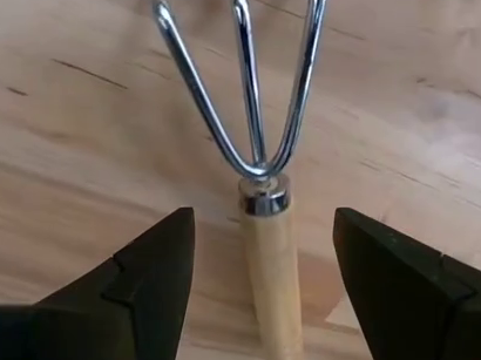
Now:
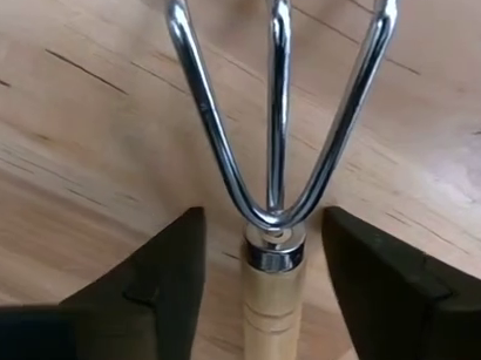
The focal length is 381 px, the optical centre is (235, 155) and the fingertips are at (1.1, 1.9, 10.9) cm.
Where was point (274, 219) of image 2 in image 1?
[261, 170]
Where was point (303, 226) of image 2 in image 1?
[285, 174]
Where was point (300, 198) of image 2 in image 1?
[279, 151]
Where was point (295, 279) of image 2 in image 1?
[284, 223]
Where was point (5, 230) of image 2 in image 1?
[33, 224]
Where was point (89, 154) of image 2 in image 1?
[99, 145]
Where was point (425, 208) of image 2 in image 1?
[389, 152]
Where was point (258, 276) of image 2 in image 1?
[255, 222]
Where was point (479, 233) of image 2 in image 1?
[438, 169]
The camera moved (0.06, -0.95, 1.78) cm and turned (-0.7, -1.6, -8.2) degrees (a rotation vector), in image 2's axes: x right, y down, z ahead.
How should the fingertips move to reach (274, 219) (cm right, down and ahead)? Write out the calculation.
In image 1: (261, 170)
Lens distortion: small
Corrected for the turn = (261, 170) rotated by (0.7, 1.6, 8.2) degrees = (270, 170)
Parallax in y = 170 - 219 = -49 px
Pixels from centre = 170 - 155 = 15 px
Depth = (focal length * move down - pixels from centre * move ahead) / parallax = (381 * (-0.95) - 15 * 1.78) / (-49) = (-361.95 - 26.7) / (-49) = -388.65 / (-49) = 7.9 cm
Right of the camera = (x - centre x) * depth / focal length = (274 - 235) * 7.9 / 381 = 0.8 cm
Down from the camera = (y - centre y) * depth / focal length = (219 - 155) * 7.9 / 381 = 1.3 cm
From the fingertips = (right, down, depth) - fingertips = (0.8, 1.3, 7.9) - (1.1, 1.9, 10.9) = (-0.3, -0.6, -3.0) cm
Between the fingers? maybe
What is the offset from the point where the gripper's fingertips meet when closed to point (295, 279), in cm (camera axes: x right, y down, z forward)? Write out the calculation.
In image 1: (284, 223)
Lens distortion: small
Corrected for the turn = (284, 223) rotated by (0.7, 1.6, 8.2) degrees = (285, 226)
Parallax in y = 226 - 279 = -53 px
Pixels from centre = 226 - 155 = 71 px
Depth = (focal length * move down - pixels from centre * move ahead) / parallax = (381 * (-0.95) - 71 * 1.78) / (-53) = (-361.95 - 126.38) / (-53) = -488.33 / (-53) = 9.2 cm
Right of the camera = (x - centre x) * depth / focal length = (295 - 235) * 9.2 / 381 = 1.4 cm
Down from the camera = (y - centre y) * depth / focal length = (279 - 155) * 9.2 / 381 = 3.0 cm
From the fingertips = (right, down, depth) - fingertips = (1.4, 3.0, 9.2) - (1.1, 1.9, 10.9) = (0.3, 1.1, -1.7) cm
Between the fingers? yes
